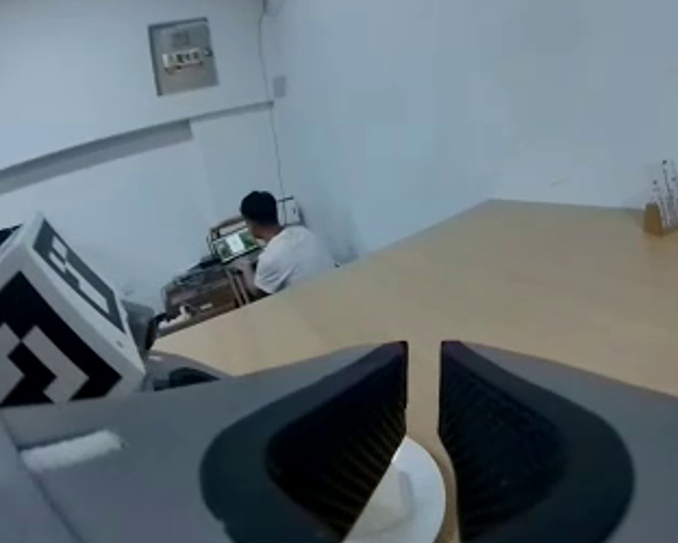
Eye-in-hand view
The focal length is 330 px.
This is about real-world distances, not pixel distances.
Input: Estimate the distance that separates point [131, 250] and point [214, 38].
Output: 1.49m
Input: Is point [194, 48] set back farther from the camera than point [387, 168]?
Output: Yes
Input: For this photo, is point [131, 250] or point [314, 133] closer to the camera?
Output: Point [314, 133]
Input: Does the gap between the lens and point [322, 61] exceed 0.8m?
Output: Yes
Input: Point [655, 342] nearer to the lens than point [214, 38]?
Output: Yes
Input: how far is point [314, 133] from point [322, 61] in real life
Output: 0.47m
